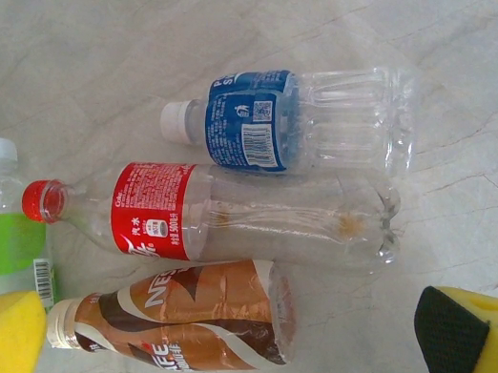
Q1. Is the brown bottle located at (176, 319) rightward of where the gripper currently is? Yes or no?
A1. no

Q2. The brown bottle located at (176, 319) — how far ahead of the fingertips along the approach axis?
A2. about 8 centimeters

